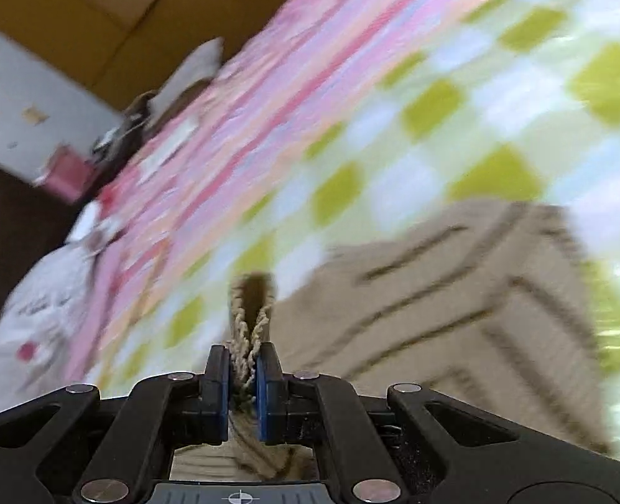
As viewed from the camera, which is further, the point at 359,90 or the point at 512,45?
the point at 359,90

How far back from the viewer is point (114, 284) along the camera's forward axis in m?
0.827

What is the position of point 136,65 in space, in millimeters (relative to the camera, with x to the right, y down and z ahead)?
(-833, -926, 2037)

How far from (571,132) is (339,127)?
0.268 meters

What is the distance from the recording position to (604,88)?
236mm

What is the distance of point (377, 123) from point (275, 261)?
0.520 ft

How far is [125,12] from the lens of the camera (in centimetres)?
184.8

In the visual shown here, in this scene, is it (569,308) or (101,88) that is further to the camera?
(101,88)

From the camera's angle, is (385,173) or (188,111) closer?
(385,173)

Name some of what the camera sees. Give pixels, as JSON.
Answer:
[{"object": "sleeve cuff", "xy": [248, 342]}]

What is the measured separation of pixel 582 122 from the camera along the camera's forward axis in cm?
24.1

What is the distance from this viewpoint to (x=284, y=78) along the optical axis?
718mm

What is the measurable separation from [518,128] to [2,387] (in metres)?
0.764

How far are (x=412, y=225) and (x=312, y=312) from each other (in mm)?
93

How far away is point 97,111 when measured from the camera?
210.4 cm

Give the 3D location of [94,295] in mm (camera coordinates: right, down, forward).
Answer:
(-403, 84, 806)

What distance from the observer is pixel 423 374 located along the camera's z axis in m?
0.235

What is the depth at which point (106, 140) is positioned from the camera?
161.2 cm
